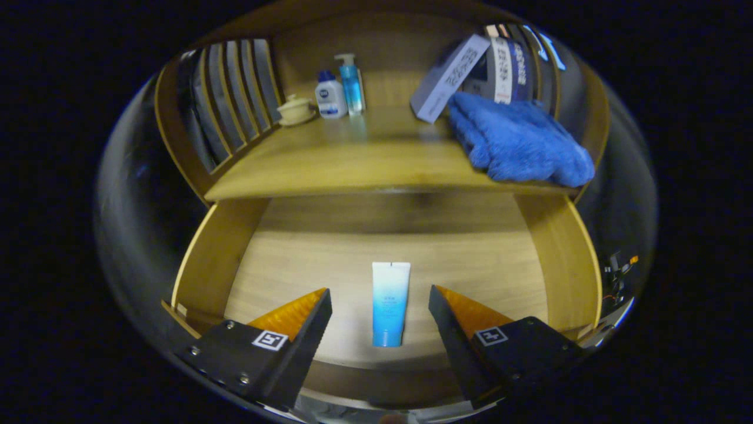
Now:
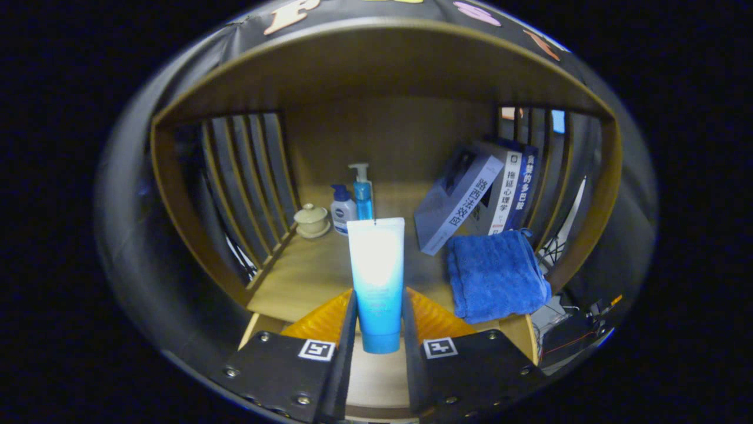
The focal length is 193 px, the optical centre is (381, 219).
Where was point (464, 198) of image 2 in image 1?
[456, 61]
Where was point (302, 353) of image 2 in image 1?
on the gripper
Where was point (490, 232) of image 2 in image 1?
[497, 100]
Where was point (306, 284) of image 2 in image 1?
[277, 159]
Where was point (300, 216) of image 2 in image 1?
[283, 107]
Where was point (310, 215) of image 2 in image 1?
[293, 103]
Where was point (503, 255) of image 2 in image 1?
[520, 114]
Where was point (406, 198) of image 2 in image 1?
[399, 87]
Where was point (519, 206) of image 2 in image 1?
[521, 80]
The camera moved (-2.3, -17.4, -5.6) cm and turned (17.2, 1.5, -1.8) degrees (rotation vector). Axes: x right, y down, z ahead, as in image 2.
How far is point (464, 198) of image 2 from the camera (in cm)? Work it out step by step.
Match in image 1: (456, 61)
Lens distortion: too large to triangulate
Depth by eye ≈ 31.0 cm
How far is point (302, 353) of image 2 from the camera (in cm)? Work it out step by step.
Match in image 1: it moves with the camera, so can't triangulate
Depth by eye ≈ 5.4 cm
